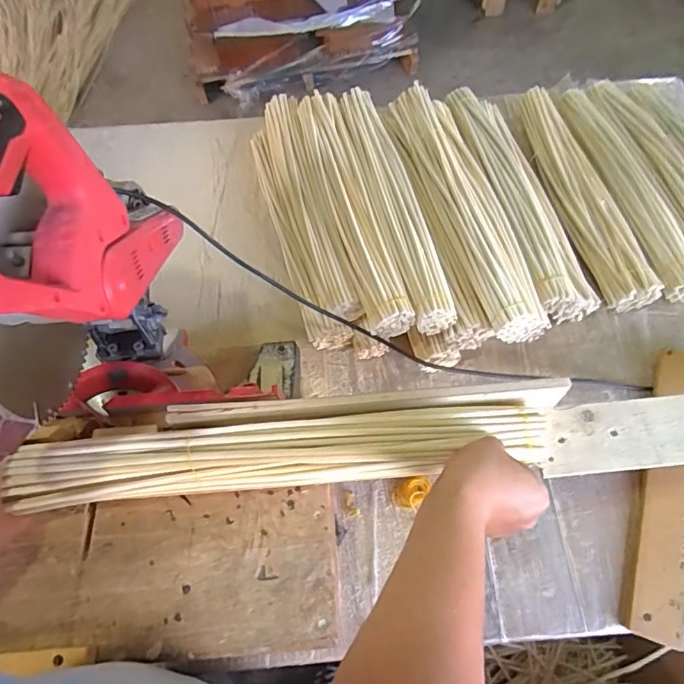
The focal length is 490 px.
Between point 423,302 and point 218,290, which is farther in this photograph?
point 218,290

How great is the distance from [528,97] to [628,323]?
48.3cm

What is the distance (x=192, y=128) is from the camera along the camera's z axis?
1076 mm

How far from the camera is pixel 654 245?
2.544ft

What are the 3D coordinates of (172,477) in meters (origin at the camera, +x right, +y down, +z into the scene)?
(-0.170, 0.136, 0.490)

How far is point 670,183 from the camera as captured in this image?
32.55 inches

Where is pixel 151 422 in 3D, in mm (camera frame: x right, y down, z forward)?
(-214, 91, 552)

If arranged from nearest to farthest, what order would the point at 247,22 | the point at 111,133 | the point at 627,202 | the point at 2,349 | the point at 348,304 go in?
the point at 2,349 → the point at 348,304 → the point at 627,202 → the point at 111,133 → the point at 247,22

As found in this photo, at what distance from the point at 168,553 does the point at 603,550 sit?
1.691 feet

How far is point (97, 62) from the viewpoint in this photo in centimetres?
238.1

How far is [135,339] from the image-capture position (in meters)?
0.63

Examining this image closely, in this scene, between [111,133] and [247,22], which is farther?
[247,22]

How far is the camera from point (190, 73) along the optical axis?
224.1cm

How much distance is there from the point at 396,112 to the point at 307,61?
1.56 metres

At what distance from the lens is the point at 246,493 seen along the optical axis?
0.54 metres

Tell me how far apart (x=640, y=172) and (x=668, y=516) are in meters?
0.58

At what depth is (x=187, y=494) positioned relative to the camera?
53.8 cm

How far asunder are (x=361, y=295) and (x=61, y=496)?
0.42 meters

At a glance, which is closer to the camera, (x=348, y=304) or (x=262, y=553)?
(x=262, y=553)

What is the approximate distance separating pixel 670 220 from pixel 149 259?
795 mm

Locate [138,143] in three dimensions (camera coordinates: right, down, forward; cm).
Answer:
(-42.7, -41.5, 105.0)

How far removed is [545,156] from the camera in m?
0.85

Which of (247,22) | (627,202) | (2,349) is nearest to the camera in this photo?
(2,349)
